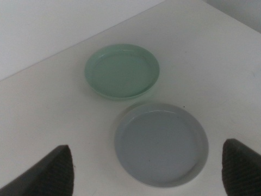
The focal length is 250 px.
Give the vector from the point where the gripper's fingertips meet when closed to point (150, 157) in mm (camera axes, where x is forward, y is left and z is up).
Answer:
(376, -31, -89)

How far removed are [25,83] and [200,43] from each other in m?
0.51

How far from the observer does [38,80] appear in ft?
2.11

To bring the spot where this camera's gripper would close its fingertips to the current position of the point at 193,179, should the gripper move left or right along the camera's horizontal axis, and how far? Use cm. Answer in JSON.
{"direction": "right", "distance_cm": 10.5}

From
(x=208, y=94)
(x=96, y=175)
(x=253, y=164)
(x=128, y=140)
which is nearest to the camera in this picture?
(x=253, y=164)

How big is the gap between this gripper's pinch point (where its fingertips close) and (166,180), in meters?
0.37

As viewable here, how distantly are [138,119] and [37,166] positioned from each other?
0.47 metres

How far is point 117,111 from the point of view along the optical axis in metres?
0.58

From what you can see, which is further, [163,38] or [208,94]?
[163,38]

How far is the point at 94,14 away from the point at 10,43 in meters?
0.23

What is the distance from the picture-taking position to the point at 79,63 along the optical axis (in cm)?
68.8

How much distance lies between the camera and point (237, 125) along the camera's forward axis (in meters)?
0.54

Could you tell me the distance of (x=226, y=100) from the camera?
0.59 meters

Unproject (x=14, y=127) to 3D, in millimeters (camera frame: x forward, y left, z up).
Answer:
(549, 252, -64)

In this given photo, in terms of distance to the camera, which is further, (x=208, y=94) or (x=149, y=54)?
(x=149, y=54)

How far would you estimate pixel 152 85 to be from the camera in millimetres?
613

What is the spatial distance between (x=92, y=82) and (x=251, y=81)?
41.2 cm

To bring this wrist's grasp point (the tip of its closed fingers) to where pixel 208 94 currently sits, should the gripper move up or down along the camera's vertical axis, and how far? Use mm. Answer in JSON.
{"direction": "up", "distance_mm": 40}

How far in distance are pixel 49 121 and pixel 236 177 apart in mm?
515

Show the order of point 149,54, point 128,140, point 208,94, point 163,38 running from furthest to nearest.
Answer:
point 163,38
point 149,54
point 208,94
point 128,140

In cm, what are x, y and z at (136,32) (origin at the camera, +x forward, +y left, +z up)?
(79.1, -1.8, 20.9)

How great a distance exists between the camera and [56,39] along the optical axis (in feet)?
2.15

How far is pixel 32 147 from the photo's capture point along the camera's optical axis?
0.52m

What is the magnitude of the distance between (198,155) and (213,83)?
0.22 m

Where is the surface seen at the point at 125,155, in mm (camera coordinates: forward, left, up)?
(498, 10, -117)

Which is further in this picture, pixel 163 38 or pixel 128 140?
pixel 163 38

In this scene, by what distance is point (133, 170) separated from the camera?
0.47 meters
